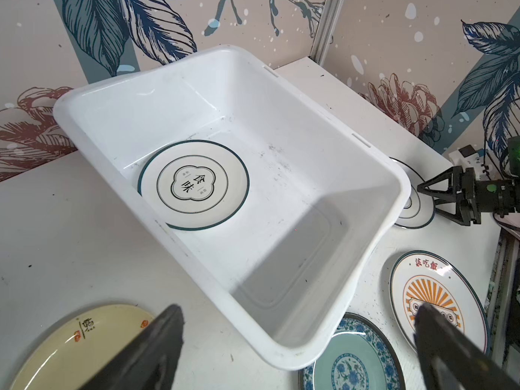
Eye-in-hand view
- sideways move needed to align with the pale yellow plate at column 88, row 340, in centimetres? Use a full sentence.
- For the fingers to line up with the pale yellow plate, the hand should shift 24.9 centimetres left.
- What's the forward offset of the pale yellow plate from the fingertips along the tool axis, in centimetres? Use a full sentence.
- Ignoring sideways offset, the pale yellow plate is ahead of the fingertips along the approach axis by 12.7 centimetres.
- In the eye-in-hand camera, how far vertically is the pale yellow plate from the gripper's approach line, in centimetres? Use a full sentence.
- In the gripper frame, the vertical correction needed to align with the pale yellow plate is 21.8 centimetres down.
